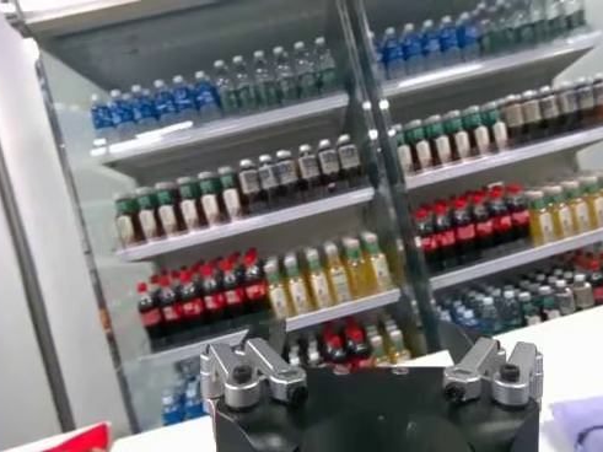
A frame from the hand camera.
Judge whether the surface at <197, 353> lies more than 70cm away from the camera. Yes.
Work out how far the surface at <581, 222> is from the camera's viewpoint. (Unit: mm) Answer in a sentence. The depth of the surface at <581, 222> is 1370mm.
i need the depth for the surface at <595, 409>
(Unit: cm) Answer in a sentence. The camera sees the surface at <595, 409> at a depth of 34.0cm.
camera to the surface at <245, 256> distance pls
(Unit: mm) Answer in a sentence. Relative to the camera, the surface at <245, 256> sits at a depth of 1465mm.
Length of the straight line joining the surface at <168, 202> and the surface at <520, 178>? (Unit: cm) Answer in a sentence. The surface at <520, 178> lies at a distance from the surface at <168, 202> of about 141.2cm.
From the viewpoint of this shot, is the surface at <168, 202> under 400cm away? Yes.
